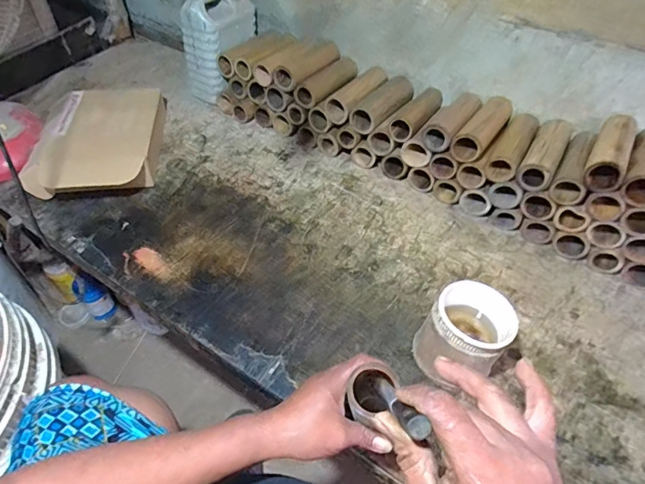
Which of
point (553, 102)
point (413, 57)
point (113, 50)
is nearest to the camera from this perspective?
point (553, 102)

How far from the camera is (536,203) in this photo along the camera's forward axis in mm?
783

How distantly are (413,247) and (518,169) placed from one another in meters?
0.219

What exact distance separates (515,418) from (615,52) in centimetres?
74.3

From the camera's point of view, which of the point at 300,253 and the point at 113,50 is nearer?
the point at 300,253

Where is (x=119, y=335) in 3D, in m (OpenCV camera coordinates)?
(-0.599, 0.276, 1.218)

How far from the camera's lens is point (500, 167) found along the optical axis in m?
0.779

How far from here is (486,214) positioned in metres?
0.841

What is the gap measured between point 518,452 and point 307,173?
2.394 ft

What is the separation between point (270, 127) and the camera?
1.003 m

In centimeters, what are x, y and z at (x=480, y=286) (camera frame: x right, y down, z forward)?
(20.6, 5.9, 57.7)

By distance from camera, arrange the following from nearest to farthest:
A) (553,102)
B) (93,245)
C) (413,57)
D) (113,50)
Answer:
(93,245) < (553,102) < (413,57) < (113,50)

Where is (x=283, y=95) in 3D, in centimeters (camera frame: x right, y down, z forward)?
(-8.5, -31.8, 92.3)

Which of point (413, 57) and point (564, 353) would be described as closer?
point (564, 353)

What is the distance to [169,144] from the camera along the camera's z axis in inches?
37.77

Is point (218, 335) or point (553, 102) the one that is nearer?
point (218, 335)

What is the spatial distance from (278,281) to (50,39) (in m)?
0.969

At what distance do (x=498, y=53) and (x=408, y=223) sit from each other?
368 millimetres

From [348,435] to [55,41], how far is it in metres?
1.252

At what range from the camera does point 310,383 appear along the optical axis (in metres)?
0.456

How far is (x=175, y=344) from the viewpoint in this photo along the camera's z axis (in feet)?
3.927

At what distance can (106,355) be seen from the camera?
1.198 m

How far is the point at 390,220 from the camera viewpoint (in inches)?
32.66
